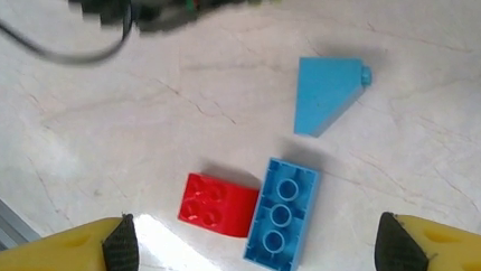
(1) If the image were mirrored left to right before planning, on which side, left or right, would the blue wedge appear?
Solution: left
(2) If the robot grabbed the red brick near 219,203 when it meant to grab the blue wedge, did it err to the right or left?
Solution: left
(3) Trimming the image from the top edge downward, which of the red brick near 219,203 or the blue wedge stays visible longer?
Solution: the red brick
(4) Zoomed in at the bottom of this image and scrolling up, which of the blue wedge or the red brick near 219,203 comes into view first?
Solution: the red brick
